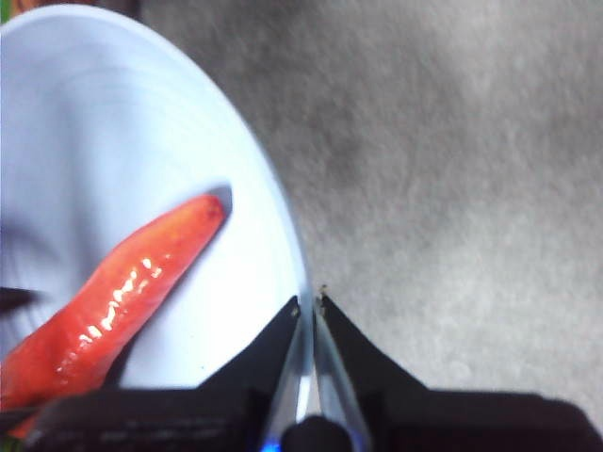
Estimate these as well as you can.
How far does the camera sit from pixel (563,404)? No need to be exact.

approximately 2in

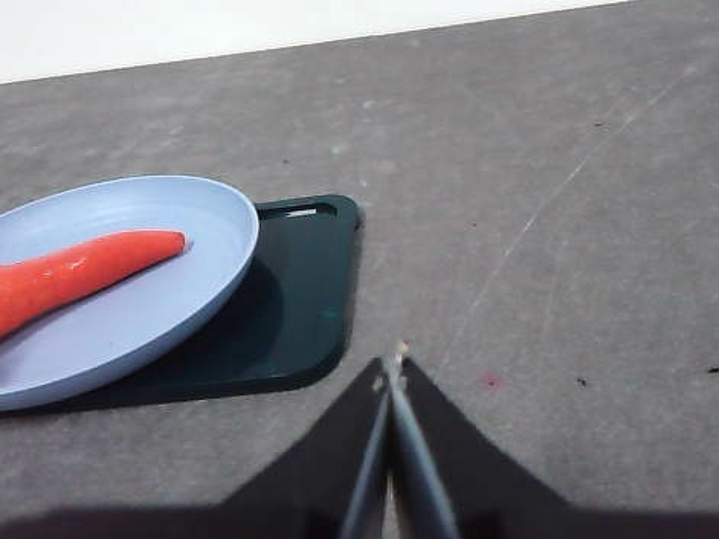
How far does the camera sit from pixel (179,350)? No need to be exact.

approximately 13in

